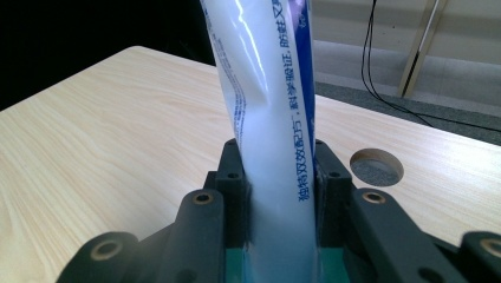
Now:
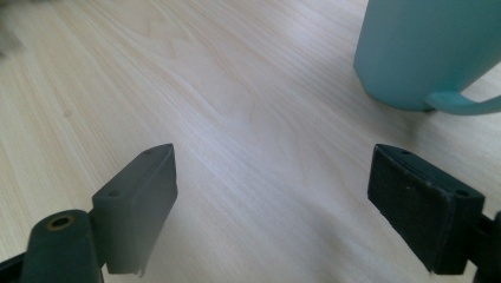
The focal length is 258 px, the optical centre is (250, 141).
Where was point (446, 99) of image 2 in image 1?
out of view
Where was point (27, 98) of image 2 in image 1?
out of view
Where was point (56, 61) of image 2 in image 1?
out of view
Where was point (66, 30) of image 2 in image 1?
out of view
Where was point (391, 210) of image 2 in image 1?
on the gripper
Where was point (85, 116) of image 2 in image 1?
out of view
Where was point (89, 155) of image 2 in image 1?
out of view
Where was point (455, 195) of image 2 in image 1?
on the gripper
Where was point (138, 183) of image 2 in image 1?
on the gripper
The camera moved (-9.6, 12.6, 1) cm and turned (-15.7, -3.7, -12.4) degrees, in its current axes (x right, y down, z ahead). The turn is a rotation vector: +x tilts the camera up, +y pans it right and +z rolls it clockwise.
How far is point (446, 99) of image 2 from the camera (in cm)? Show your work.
Match in image 1: out of view, so can't triangulate
Depth: about 14.5 cm
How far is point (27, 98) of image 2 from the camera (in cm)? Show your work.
Match in image 1: out of view, so can't triangulate
Depth: about 19.5 cm
